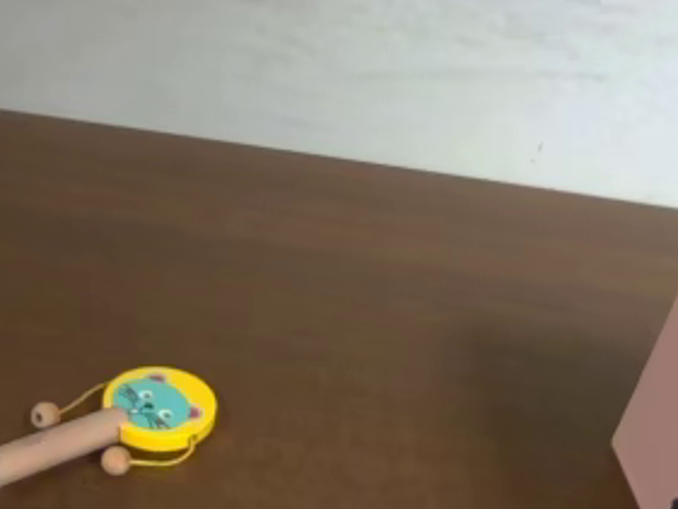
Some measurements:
the spot at pixel <59, 505> camera depth ... 296 mm
relative depth the spot at pixel <425, 30> wrt the spot at pixel <97, 442> ... 261 mm
the spot at pixel <63, 367> or the spot at pixel <616, 6> farther away ... the spot at pixel <616, 6>
the spot at pixel <261, 59> depth value ... 590 mm
sensor-to-spot at pixel <32, 182> distance ... 518 mm
